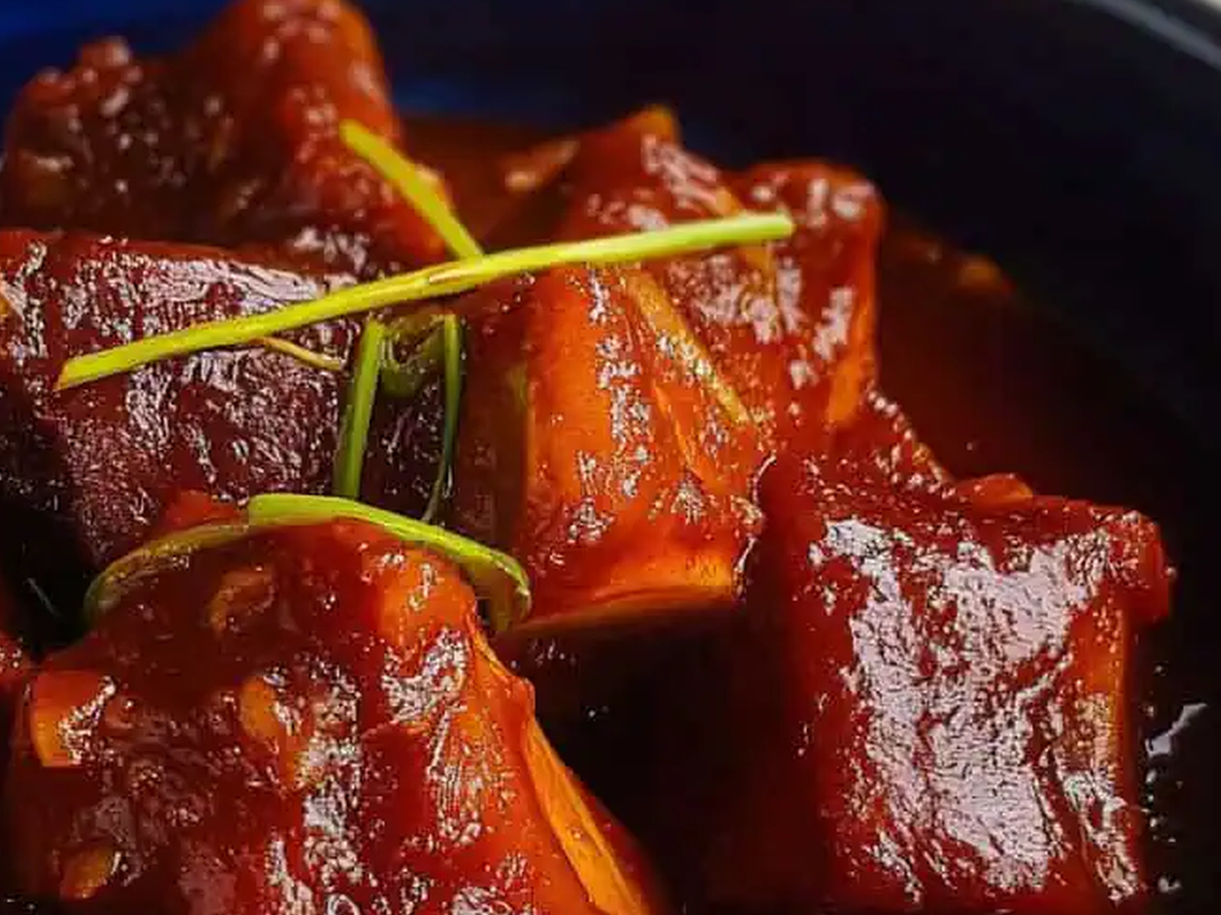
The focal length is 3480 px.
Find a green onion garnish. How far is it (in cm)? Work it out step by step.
Location: (428, 290)
Opposite edges: (63, 366), (781, 215)
Size in the image = sqrt((781 - 63)^2 + (366 - 215)^2) = 734 px
Actual size: about 6.2 cm
Depth = focal length * actual size / size in the image = 3480 * 6.2 / 734 = 29.4 cm
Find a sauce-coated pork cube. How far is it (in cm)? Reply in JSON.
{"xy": [347, 853], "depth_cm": 26.3}
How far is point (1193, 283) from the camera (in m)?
0.345
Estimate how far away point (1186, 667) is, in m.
0.316
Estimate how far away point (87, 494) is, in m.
0.287
